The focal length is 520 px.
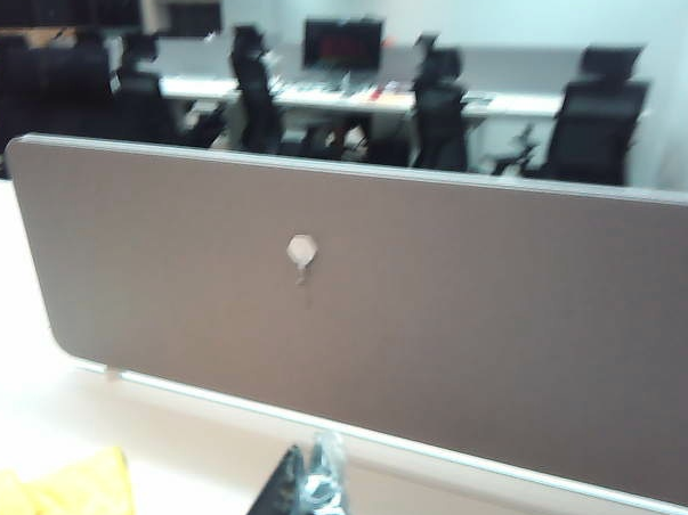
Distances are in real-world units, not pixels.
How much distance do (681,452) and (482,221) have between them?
30.5 cm

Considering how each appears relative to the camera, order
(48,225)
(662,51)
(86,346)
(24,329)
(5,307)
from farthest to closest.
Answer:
(662,51)
(5,307)
(24,329)
(86,346)
(48,225)

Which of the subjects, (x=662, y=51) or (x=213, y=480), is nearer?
(x=213, y=480)

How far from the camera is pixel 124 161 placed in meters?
0.596

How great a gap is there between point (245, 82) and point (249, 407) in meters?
2.464

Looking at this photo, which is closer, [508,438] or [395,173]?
[395,173]

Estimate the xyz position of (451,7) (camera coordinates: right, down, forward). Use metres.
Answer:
(0.768, -1.793, 3.700)

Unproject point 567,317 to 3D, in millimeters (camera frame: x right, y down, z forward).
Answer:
(212, 57, 488)

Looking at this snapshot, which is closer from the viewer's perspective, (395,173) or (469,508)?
(395,173)

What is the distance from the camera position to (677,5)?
126.81 inches

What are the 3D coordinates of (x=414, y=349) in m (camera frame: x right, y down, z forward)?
(0.077, 0.100, 0.564)

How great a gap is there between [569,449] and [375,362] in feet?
0.731

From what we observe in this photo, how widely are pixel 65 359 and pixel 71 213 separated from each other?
0.926 feet

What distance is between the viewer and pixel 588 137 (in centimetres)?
271.7

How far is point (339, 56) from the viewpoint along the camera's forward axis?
395.2 cm

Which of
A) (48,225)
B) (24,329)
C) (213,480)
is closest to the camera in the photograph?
(213,480)

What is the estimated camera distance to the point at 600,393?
50.8 centimetres

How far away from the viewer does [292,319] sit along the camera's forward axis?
1.989 ft

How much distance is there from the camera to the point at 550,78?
3510 millimetres

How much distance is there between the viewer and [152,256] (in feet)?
2.105

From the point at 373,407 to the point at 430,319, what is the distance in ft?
0.482

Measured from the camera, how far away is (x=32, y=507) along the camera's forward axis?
51.6cm

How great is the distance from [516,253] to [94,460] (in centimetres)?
51.7
